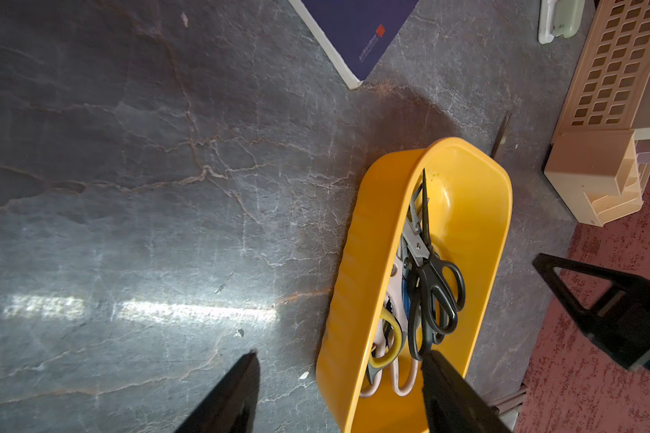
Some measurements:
The Euclidean distance from the gripper fingertips to the scissors seen at <429, 288> is 0.16 m.
